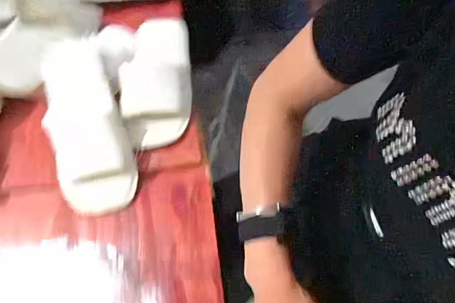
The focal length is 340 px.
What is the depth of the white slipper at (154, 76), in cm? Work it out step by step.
Edge pixels: (152, 19), (159, 148)
True size across the line of sight ≈ 21.8 cm
Size in the image = √((159 - 152)² + (148 - 19)²) = 129 px
Distance = focal length × true size / size in the image = 340 × 21.8 / 129 = 57.5 cm
